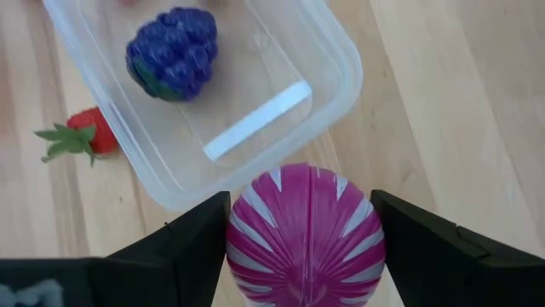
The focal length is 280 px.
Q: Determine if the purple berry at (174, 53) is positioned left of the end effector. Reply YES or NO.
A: YES
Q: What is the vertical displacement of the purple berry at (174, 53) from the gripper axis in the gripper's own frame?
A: Up by 2.2 in
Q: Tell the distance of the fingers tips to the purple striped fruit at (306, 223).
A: About 1.2 in
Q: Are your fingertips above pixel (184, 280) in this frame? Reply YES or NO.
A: YES
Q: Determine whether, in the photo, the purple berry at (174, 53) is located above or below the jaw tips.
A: Above
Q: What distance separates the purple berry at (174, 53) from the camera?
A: About 6.0 in
